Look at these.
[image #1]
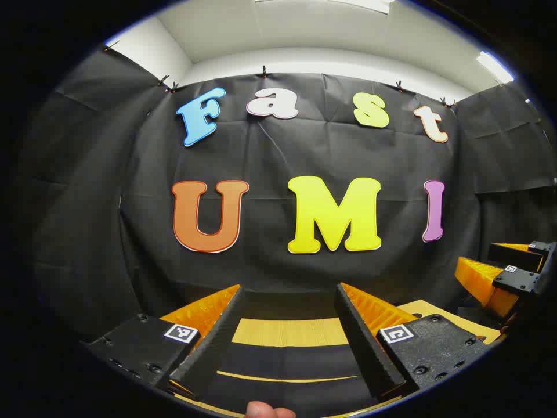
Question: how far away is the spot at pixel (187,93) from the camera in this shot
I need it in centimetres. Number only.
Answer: 59.0

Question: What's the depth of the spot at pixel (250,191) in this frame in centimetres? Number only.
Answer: 56.0

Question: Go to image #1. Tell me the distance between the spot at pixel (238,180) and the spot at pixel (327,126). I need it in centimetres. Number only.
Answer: 36.5

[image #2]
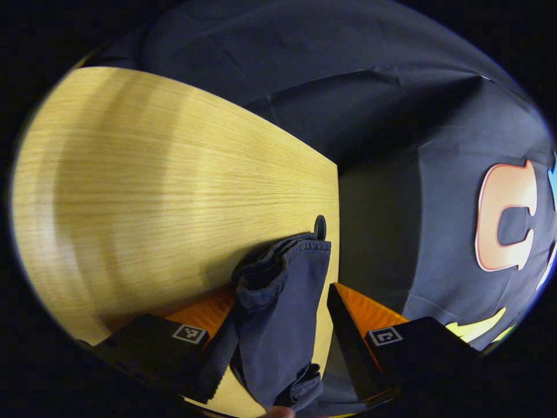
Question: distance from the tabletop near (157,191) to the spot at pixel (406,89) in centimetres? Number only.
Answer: 47.4

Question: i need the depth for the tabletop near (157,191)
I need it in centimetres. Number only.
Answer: 9.2

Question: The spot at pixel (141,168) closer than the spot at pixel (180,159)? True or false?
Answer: true

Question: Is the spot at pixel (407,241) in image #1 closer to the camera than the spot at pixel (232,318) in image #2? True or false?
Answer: false

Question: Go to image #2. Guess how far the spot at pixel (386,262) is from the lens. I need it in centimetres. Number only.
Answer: 32.3

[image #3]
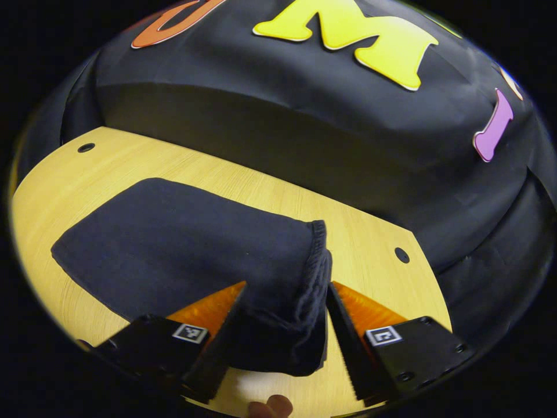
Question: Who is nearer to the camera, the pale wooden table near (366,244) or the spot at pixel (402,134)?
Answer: spot at pixel (402,134)

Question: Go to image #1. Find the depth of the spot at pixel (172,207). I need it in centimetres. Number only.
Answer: 56.7

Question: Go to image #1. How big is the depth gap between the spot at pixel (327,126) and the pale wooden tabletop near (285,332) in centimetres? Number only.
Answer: 8.7

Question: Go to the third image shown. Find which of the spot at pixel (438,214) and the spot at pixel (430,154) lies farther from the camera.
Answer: spot at pixel (438,214)

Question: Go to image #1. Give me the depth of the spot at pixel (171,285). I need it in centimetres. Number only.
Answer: 55.1

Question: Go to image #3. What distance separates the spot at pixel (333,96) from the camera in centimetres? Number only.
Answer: 26.5

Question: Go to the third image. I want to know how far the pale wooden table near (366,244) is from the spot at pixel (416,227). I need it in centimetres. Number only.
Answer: 27.2

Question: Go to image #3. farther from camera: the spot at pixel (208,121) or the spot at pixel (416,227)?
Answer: spot at pixel (416,227)

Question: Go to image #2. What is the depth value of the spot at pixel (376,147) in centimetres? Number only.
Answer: 33.3

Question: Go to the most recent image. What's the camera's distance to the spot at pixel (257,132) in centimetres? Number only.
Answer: 34.4

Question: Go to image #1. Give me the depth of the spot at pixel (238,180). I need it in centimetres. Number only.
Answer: 56.1

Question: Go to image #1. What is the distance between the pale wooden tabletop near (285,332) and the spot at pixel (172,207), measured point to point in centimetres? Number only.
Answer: 60.4

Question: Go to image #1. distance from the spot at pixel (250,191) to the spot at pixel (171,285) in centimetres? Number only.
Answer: 49.3

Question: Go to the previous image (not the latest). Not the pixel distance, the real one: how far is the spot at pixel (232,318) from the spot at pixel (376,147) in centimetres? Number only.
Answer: 40.5

